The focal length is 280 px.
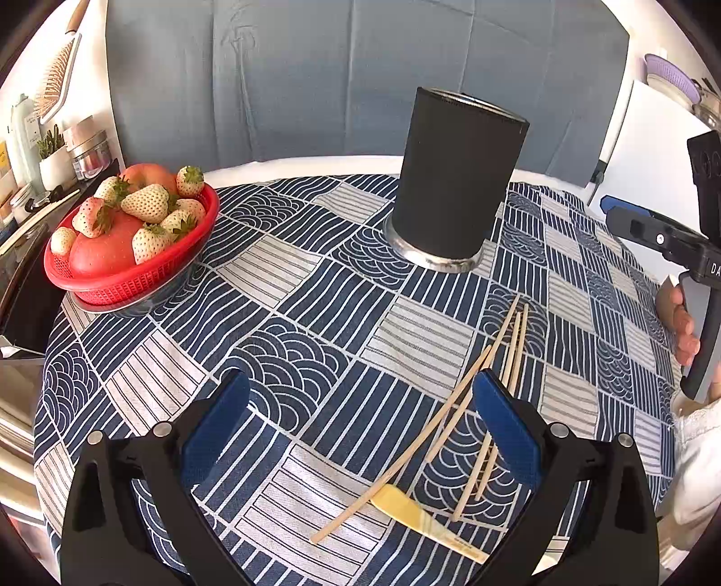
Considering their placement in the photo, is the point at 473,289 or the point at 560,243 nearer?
the point at 473,289

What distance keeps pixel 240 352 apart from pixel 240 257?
0.107m

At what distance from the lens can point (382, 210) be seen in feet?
1.088

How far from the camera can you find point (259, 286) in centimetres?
22.9

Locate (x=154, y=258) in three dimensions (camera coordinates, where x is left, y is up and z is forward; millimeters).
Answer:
(133, 23, 144)

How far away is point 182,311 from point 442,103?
26.8 centimetres

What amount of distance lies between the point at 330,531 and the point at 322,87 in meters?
0.493

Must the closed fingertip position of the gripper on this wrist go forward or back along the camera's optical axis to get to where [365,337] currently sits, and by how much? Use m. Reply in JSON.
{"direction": "forward", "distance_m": 0.075}

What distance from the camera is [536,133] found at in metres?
0.456

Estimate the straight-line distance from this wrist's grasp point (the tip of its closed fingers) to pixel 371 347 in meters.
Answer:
0.070

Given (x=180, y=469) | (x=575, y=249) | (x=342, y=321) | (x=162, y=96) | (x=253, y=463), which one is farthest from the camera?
(x=575, y=249)

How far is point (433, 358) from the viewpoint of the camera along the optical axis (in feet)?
0.656

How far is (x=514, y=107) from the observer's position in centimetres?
40.1

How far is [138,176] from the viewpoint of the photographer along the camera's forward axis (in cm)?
17.2

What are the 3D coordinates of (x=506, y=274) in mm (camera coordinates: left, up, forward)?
(-163, 21, 276)

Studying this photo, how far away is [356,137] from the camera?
0.411 m

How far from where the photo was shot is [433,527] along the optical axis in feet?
0.362

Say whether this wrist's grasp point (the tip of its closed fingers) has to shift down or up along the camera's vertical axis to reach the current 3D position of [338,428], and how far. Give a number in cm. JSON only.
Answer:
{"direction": "down", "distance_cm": 4.9}

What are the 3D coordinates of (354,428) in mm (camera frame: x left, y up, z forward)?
(3, -84, 159)

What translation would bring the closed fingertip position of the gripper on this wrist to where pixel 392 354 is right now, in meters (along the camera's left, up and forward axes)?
(-0.025, -0.009, 0.067)

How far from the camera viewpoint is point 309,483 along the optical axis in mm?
132

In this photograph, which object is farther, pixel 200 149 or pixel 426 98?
pixel 200 149

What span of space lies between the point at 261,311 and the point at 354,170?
0.295 m

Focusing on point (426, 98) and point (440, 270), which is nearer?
point (426, 98)

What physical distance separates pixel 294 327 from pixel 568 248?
41.6 centimetres

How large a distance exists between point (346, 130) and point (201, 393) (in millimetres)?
420

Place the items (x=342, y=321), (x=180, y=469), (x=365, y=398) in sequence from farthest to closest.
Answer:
1. (x=342, y=321)
2. (x=365, y=398)
3. (x=180, y=469)
